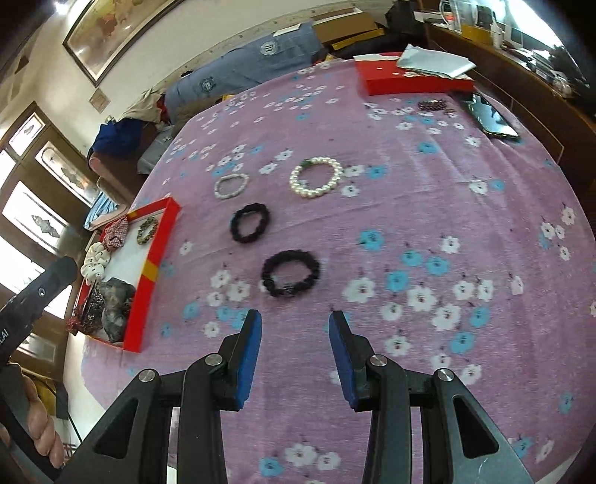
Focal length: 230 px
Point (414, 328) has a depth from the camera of 16.2cm.
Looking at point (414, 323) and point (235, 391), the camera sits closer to point (235, 391).
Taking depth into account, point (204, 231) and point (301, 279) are 17.2cm apart.
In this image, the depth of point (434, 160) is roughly 22.8cm.
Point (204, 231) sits 30.9cm from the camera.
